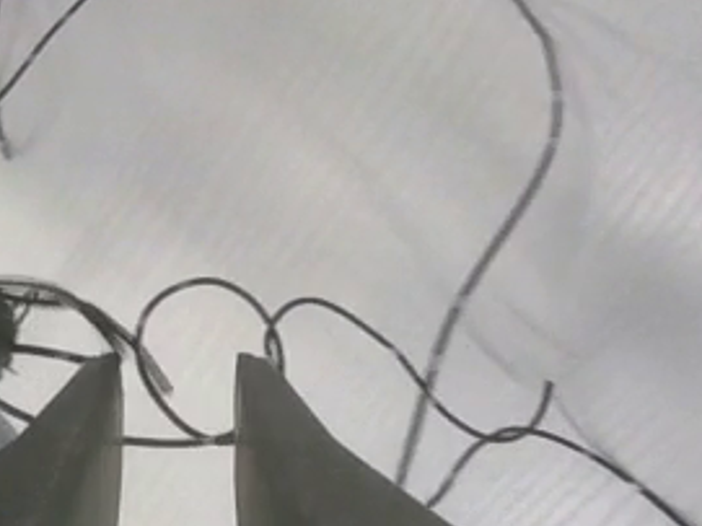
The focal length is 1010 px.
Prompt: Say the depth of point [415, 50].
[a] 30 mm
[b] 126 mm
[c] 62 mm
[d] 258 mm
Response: d

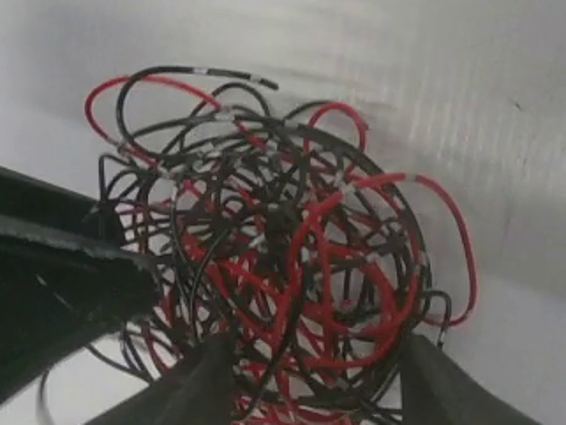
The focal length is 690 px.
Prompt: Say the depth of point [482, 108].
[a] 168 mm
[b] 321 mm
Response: a

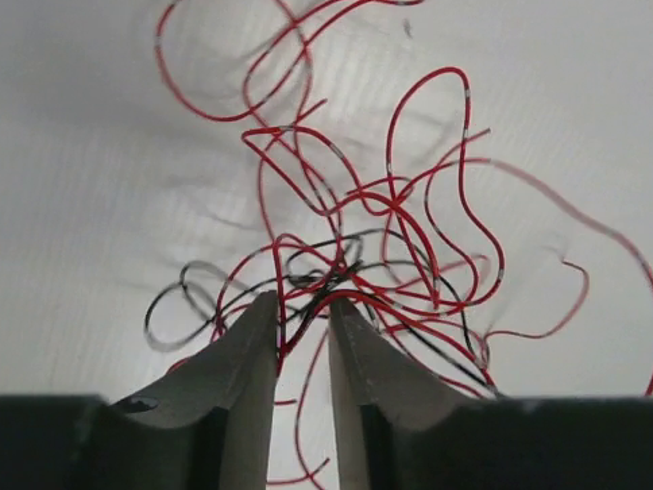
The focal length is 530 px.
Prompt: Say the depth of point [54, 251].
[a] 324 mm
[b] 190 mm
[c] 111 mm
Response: b

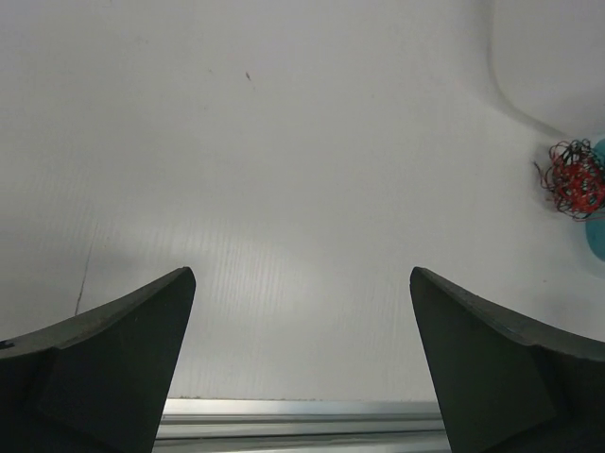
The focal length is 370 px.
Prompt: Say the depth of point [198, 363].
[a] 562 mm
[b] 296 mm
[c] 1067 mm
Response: b

